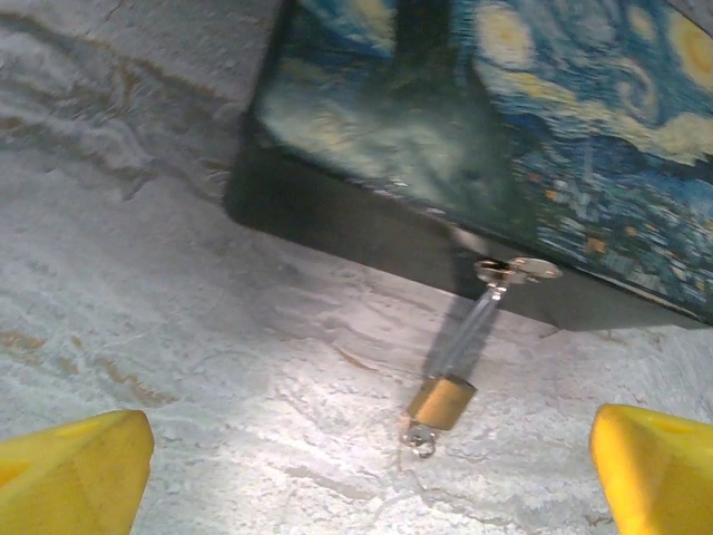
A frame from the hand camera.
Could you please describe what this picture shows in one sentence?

A dark box decorated with a swirling blue and yellow night-sky painting sits on a grey stone-patterned surface, with a small clear and gold-coloured item beside it and yellow gripper fingertips at the lower corners.

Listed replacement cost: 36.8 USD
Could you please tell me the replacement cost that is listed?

36.8 USD

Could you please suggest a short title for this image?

Starry Night Box on Stone

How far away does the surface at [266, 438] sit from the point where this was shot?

approx. 20 cm

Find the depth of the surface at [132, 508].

approx. 9 cm

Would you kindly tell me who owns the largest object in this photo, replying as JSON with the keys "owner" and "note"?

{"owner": null, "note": "I'm sorry, the owner can't be determined from the photo."}

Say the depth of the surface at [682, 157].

approx. 22 cm

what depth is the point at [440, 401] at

approx. 21 cm

